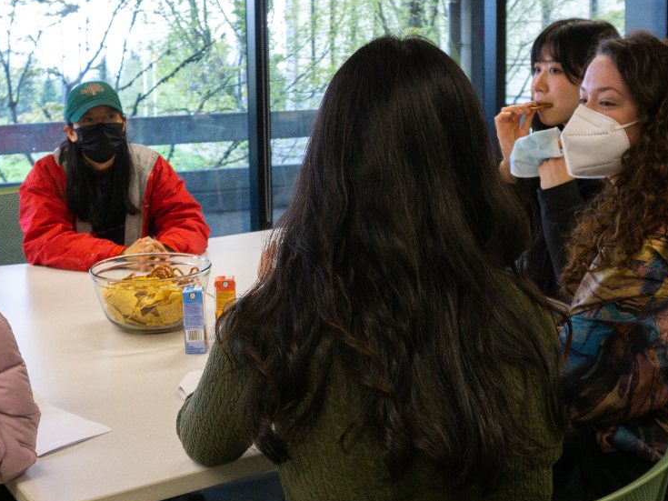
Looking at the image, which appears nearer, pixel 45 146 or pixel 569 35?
pixel 569 35

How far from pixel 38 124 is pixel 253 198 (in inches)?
41.1

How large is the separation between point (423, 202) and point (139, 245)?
1446mm

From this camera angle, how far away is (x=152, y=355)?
1.89m

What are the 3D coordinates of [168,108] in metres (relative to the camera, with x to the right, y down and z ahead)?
(-0.75, -0.64, 4.45)

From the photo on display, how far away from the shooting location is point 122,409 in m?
1.59

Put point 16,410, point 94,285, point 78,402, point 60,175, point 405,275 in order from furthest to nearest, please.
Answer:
point 60,175 > point 94,285 > point 78,402 > point 16,410 > point 405,275

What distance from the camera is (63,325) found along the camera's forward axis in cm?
211

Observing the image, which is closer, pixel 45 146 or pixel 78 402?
pixel 78 402

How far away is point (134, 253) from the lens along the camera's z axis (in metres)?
2.43

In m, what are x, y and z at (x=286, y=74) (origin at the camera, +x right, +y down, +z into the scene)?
(-0.23, -0.83, 4.65)

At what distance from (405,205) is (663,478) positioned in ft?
1.35

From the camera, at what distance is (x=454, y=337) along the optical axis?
1136 millimetres

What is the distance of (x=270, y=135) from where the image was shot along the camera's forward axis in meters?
4.61

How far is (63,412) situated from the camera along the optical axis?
1.56 meters

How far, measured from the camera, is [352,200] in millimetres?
1156

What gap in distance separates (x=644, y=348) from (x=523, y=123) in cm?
104

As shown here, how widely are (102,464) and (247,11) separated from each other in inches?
134

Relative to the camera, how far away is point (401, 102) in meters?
1.15

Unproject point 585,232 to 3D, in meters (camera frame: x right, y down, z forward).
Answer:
(0.43, -0.03, 1.72)

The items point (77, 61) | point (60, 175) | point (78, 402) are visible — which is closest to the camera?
point (78, 402)

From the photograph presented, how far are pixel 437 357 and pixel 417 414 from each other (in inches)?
2.7

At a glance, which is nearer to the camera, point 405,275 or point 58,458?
point 405,275
